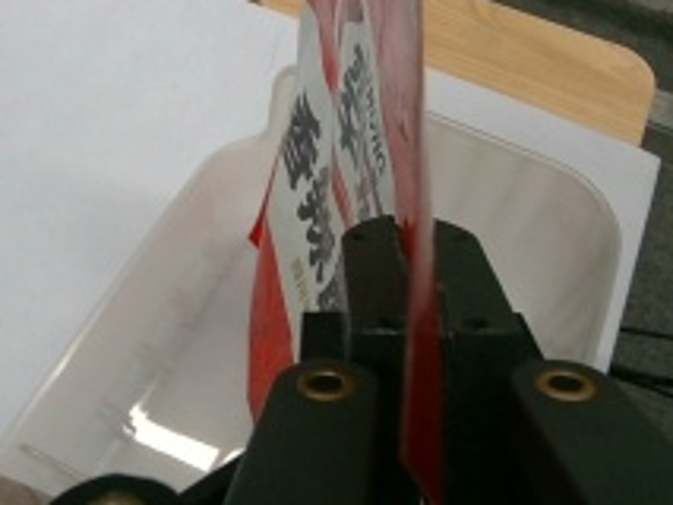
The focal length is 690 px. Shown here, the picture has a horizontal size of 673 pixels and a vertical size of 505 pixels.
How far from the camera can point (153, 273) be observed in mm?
250

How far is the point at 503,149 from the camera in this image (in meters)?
0.230

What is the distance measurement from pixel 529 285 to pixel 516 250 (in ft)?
0.060

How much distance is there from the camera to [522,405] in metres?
0.068

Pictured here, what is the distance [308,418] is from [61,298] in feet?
0.797

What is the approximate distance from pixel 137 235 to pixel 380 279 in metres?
0.230

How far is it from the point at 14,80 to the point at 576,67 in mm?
304

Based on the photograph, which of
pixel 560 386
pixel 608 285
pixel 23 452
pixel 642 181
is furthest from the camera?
pixel 642 181

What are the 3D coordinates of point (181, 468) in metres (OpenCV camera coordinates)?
(-0.056, 0.079, 0.253)

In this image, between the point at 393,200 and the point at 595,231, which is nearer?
the point at 393,200

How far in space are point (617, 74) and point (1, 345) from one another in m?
0.346

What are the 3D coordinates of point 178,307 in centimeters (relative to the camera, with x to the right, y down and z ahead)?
(-6.4, 2.2, 28.0)

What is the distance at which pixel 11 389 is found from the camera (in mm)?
264

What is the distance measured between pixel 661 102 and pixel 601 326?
111.3 centimetres

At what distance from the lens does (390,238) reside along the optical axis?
100 millimetres

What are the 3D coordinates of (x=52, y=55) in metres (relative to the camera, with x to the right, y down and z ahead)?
(-0.146, -0.102, 0.350)

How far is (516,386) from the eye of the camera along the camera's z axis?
0.232ft

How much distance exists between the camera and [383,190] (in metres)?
0.100

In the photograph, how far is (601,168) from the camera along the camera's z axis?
33.3 cm

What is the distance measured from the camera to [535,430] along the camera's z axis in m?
0.065

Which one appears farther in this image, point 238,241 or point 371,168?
point 238,241

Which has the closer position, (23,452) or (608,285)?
(608,285)

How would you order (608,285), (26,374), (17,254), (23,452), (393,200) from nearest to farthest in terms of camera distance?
1. (393,200)
2. (608,285)
3. (23,452)
4. (26,374)
5. (17,254)
